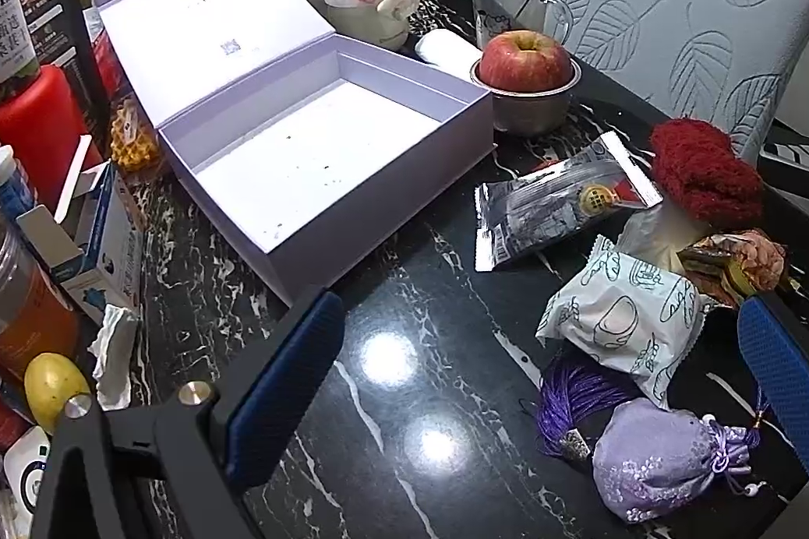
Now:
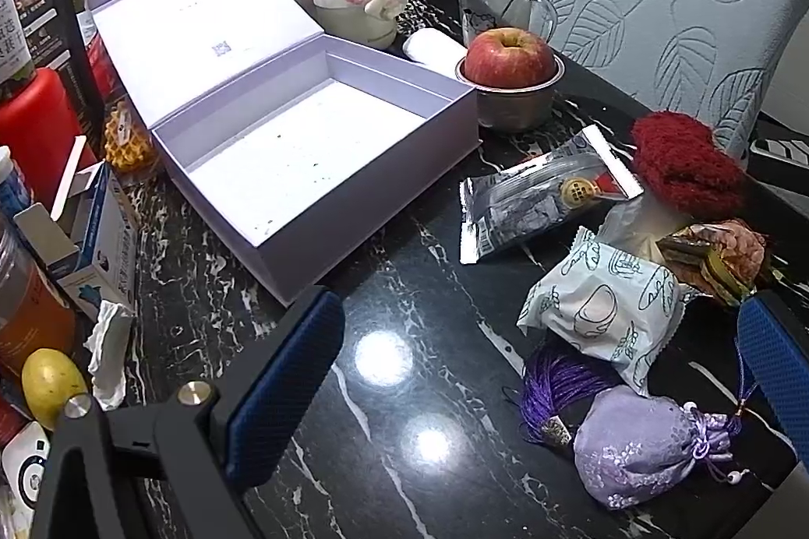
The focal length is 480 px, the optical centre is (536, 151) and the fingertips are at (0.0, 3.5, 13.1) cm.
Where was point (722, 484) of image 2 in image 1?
[739, 496]
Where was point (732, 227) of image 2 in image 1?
[752, 238]
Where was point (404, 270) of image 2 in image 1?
[417, 277]
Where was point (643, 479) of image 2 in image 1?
[662, 493]
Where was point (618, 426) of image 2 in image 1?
[638, 440]
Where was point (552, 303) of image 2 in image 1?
[571, 314]
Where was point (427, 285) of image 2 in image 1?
[441, 293]
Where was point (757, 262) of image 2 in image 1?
[776, 273]
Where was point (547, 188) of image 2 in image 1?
[565, 195]
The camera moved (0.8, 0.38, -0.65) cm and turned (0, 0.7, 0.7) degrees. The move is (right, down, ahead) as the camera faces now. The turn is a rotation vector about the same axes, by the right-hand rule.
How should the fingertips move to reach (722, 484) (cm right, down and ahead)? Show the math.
In image 1: (739, 496)
Lens distortion: too large to triangulate
Depth ~ 19.6 cm
Right of the camera ~ 9.9 cm
Down from the camera ~ 17.7 cm
From the fingertips = (right, down, depth) - fingertips = (9.9, 17.7, 19.6) - (0.0, 3.5, 13.1) = (9.9, 14.2, 6.5) cm
Between the fingers? no
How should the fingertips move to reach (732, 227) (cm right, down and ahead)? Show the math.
In image 1: (752, 238)
Lens distortion: too large to triangulate
Depth ~ 26.9 cm
Right of the camera ~ 11.8 cm
Down from the camera ~ 4.6 cm
From the fingertips = (right, down, depth) - fingertips = (11.8, 4.6, 26.9) - (0.0, 3.5, 13.1) = (11.8, 1.1, 13.8) cm
Between the fingers? no
